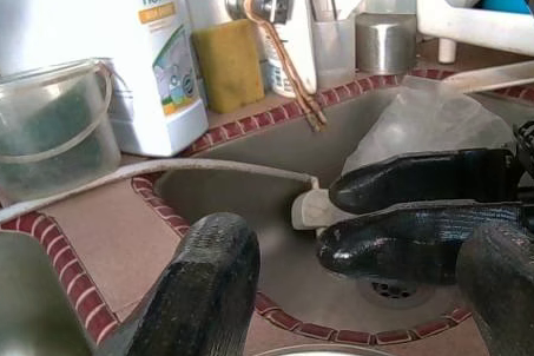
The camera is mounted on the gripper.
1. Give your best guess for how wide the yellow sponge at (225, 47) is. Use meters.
Around 0.067 meters across.
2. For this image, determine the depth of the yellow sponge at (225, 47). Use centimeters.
Looks like 52.1 centimeters.
